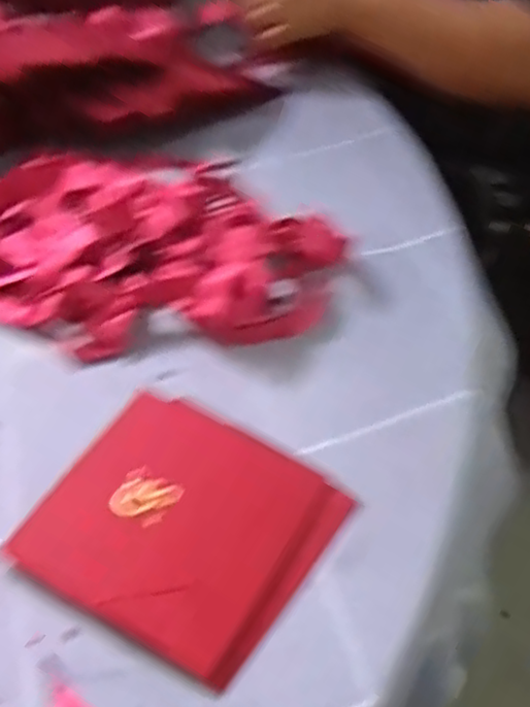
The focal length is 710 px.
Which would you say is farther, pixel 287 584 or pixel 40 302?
pixel 40 302

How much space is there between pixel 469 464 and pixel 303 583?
0.127 meters

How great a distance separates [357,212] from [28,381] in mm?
380

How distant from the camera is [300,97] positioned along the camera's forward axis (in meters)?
0.729

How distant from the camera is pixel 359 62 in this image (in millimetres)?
799

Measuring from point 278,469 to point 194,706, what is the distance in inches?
5.57

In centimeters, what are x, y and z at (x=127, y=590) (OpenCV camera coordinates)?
(-7.3, 12.6, 36.7)

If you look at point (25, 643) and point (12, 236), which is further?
point (12, 236)

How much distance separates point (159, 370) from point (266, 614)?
0.633 feet

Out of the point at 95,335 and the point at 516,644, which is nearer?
the point at 95,335

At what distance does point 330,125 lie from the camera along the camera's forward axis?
0.723m

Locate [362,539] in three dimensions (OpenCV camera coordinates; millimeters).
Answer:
(56, 108, 401)

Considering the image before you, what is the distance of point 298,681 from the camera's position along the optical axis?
1.162ft

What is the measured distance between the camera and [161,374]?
493 millimetres

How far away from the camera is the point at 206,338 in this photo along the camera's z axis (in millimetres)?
496

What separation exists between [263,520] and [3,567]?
14.9cm

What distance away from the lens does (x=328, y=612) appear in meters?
0.377

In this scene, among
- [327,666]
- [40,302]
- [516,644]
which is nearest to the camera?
[327,666]

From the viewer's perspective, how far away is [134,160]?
2.255 feet

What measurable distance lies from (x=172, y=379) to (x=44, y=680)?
20.8 cm

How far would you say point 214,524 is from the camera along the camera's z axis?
400mm

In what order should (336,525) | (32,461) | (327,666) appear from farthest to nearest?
(32,461)
(336,525)
(327,666)

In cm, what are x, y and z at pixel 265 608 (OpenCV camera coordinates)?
(0.0, 13.9, 37.5)
